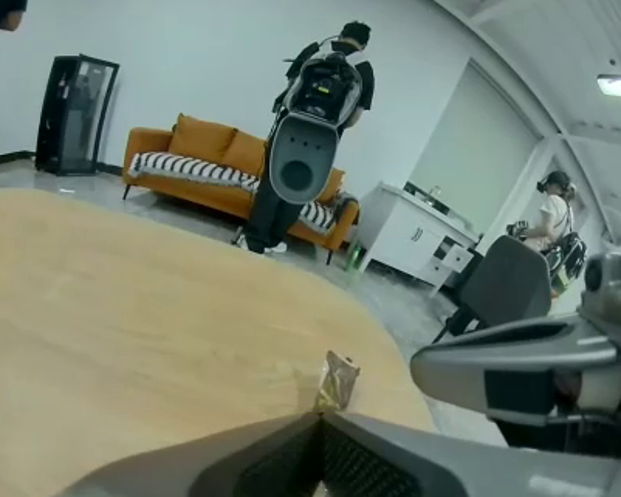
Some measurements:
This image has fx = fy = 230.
Does the camera see the spot at pixel 154,112 at a greater distance than the spot at pixel 432,451? Answer yes or no.
=> yes
Tell me which of the spot at pixel 333,231 and the spot at pixel 140,356 is more distant from the lens.
=> the spot at pixel 333,231
Camera distance of the spot at pixel 380,166? Roughly is fine.
=> about 2.2 m
Tell me how far into the scene the spot at pixel 401,137 sits, measured from the camera. Roughly is fine.
=> about 2.1 m
Compute the depth of the spot at pixel 171,202 in camera coordinates. Roughly is fine.
=> about 1.8 m
